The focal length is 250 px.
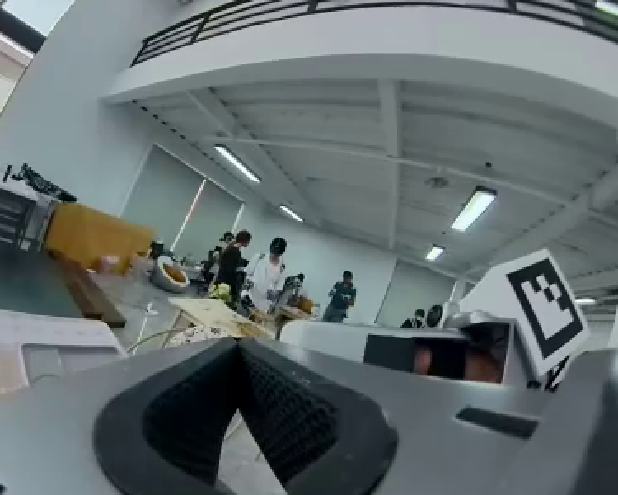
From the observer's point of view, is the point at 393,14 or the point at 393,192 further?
the point at 393,192

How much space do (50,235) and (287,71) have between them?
3714 mm

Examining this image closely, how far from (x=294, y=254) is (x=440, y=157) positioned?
4590 millimetres

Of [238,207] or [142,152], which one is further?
[238,207]

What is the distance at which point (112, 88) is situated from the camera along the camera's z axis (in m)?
2.254

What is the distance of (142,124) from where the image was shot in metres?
3.156

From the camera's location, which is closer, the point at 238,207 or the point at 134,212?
the point at 134,212

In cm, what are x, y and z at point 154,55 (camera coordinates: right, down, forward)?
(-203.8, -278.6, 245.0)

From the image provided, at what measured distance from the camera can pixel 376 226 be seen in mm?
5229

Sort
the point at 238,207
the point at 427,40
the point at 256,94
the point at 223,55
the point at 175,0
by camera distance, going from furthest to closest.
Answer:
the point at 238,207
the point at 175,0
the point at 256,94
the point at 223,55
the point at 427,40

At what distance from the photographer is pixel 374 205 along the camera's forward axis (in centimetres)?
411.4

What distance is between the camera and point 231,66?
4.787 ft

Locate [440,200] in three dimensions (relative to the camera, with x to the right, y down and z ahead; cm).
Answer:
(171.8, -56.4, 320.1)

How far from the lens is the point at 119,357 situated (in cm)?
58.1

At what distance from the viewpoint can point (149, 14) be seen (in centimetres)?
241.9

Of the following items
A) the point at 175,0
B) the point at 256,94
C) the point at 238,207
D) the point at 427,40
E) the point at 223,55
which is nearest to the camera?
the point at 427,40

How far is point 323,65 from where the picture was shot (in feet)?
4.293

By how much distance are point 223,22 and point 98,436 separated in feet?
10.534

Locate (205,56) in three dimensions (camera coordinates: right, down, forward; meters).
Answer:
(-0.773, -1.608, 1.598)

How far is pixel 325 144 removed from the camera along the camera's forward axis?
274.8 centimetres

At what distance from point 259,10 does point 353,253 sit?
5.246 metres

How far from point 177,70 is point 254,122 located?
1158 mm

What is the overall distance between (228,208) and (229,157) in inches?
105.83
